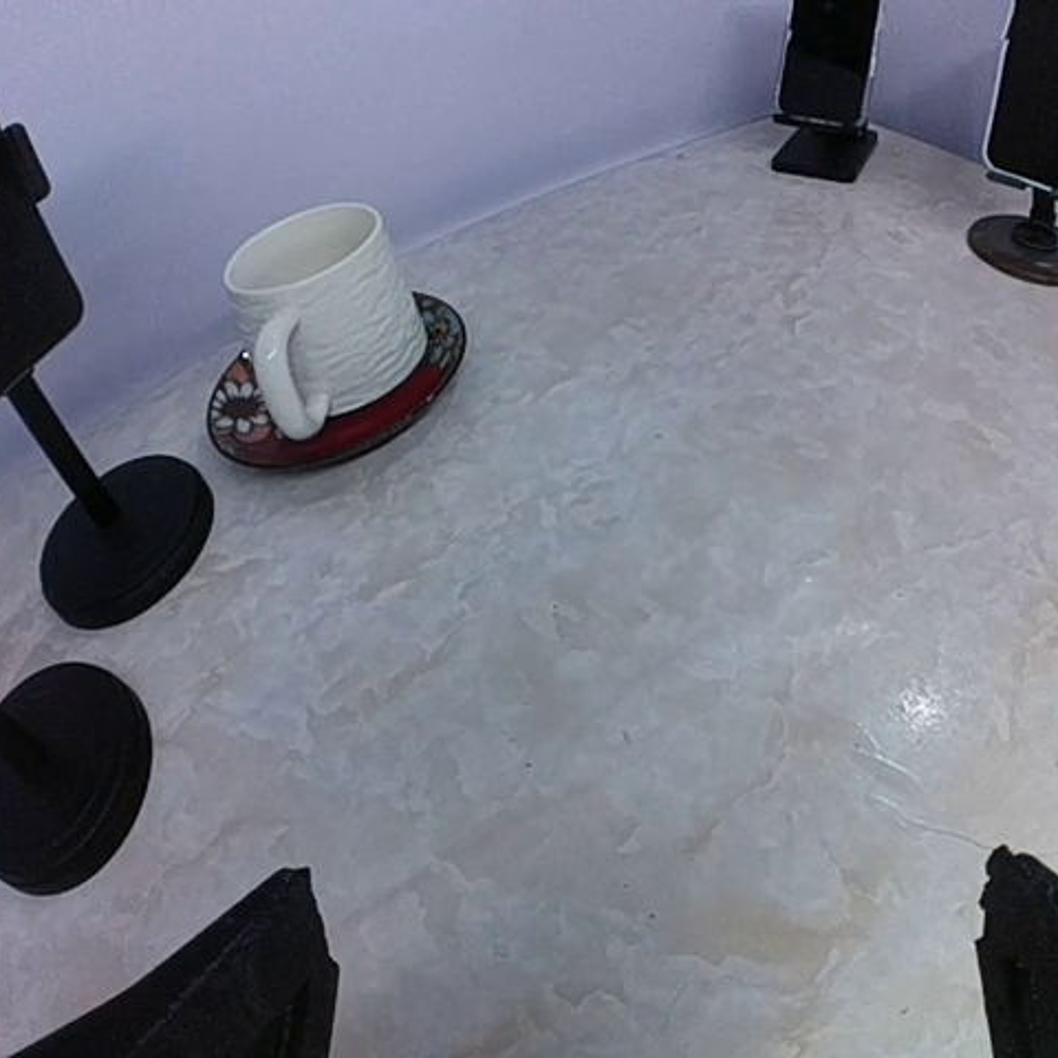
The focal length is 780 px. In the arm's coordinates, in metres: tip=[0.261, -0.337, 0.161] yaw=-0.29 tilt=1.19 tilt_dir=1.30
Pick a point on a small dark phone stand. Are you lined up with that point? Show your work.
Small dark phone stand: pixel (135, 527)
Going straight down, the gripper lands at: (678, 1027)
Gap right in the image ≈ -0.270 m
Gap up in the image ≈ 0.210 m
Image right, in the arm's axes = (cos(yaw), sin(yaw)) = (cos(-0.29), sin(-0.29)) = (0.958, -0.286)
Image up, in the arm's axes = (-sin(yaw), cos(yaw)) = (0.286, 0.958)
Move = gap right × image right + gap up × image up = -0.270 × (0.958, -0.286) + 0.210 × (0.286, 0.958) = (-0.199, 0.278) m
New position = tip + move = (0.261, -0.337) + (-0.199, 0.278) = (0.062, -0.059) m
Distance to move = √((-0.199)² + 0.278²) = 0.342 m
Lined up (within 0.02 m)? 0.342 ≥ 0.02, so no
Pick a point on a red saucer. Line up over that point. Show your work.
Red saucer: pixel (241, 428)
Going straight down, the gripper lands at: (678, 1027)
Gap right in the image ≈ -0.234 m
Gap up in the image ≈ 0.288 m
Image right, in the arm's axes = (cos(yaw), sin(yaw)) = (cos(-0.29), sin(-0.29)) = (0.958, -0.286)
Image up, in the arm's axes = (-sin(yaw), cos(yaw)) = (0.286, 0.958)
Move = gap right × image right + gap up × image up = -0.234 × (0.958, -0.286) + 0.288 × (0.286, 0.958) = (-0.142, 0.343) m
New position = tip + move = (0.261, -0.337) + (-0.142, 0.343) = (0.119, 0.006) m
Distance to move = √((-0.142)² + 0.343²) = 0.371 m
Already lined up (within 0.02 m)? 0.371 ≥ 0.02, so no
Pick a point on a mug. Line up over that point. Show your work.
Mug: pixel (325, 307)
Going straight down, the gripper lands at: (678, 1027)
Gap right in the image ≈ -0.159 m
Gap up in the image ≈ 0.294 m
Image right, in the arm's axes = (cos(yaw), sin(yaw)) = (cos(-0.29), sin(-0.29)) = (0.958, -0.286)
Image up, in the arm's axes = (-sin(yaw), cos(yaw)) = (0.286, 0.958)
Move = gap right × image right + gap up × image up = -0.159 × (0.958, -0.286) + 0.294 × (0.286, 0.958) = (-0.068, 0.327) m
New position = tip + move = (0.261, -0.337) + (-0.068, 0.327) = (0.193, -0.010) m
Distance to move = √((-0.068)² + 0.327²) = 0.334 m
Already lined up (within 0.02 m)? 0.334 ≥ 0.02, so no
